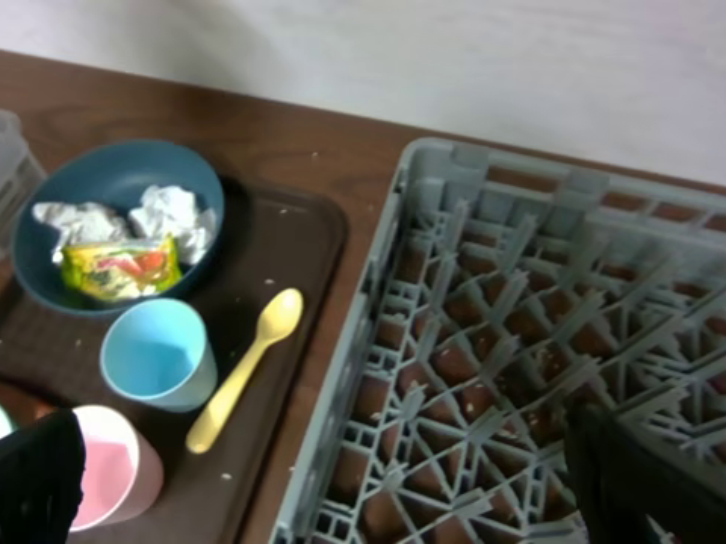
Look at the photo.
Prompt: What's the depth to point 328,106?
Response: roughly 58.6 cm

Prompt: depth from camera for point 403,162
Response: roughly 41.8 cm

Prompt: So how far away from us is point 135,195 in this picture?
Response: roughly 50.2 cm

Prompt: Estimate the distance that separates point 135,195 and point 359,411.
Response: roughly 32.5 cm

